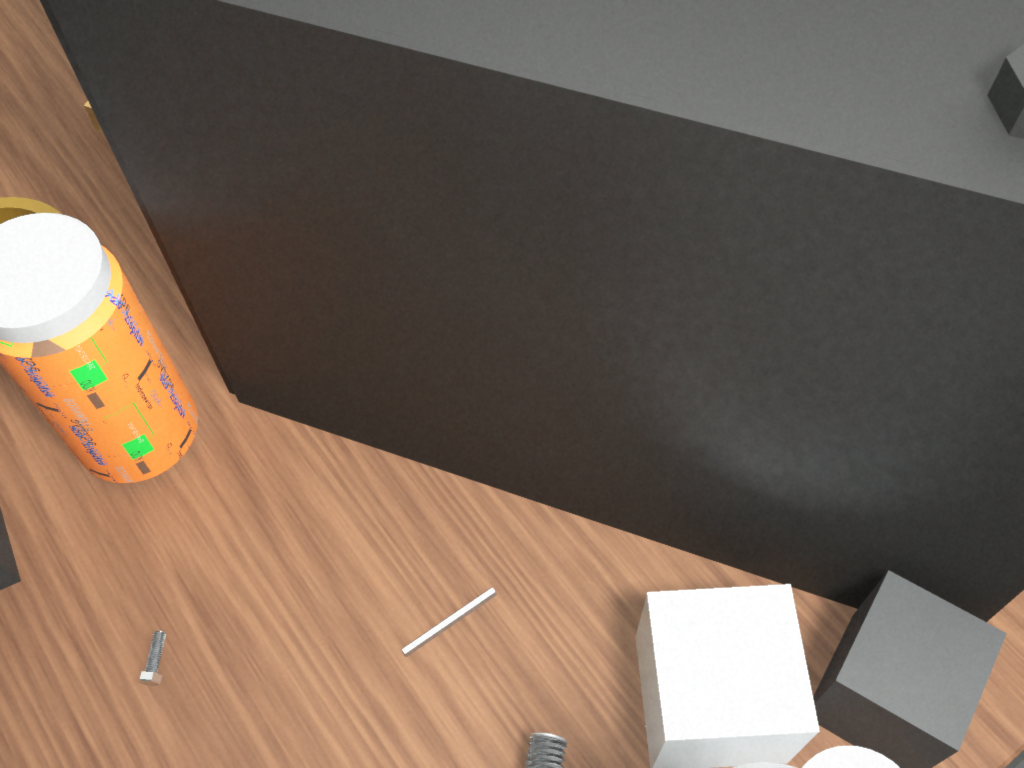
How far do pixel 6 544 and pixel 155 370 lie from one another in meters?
0.120

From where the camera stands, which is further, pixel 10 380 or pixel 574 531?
pixel 10 380

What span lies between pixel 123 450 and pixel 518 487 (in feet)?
0.624

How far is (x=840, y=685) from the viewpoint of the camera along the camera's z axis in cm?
42.5

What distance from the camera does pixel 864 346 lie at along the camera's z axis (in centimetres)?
33.6

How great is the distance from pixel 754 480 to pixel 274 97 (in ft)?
0.780

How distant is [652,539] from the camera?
0.517 meters

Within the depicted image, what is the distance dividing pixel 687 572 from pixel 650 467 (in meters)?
0.080

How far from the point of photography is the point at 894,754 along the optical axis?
0.448m

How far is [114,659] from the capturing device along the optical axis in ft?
1.613

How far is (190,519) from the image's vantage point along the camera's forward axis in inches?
20.77

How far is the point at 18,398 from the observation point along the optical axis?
0.565m

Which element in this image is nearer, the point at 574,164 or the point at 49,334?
the point at 574,164

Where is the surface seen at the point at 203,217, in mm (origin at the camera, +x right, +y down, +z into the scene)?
(-121, -66, 417)

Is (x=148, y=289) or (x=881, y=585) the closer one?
(x=881, y=585)

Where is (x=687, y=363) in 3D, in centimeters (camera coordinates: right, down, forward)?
(6.3, -0.7, 38.0)

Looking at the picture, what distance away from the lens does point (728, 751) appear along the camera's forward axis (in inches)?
17.14
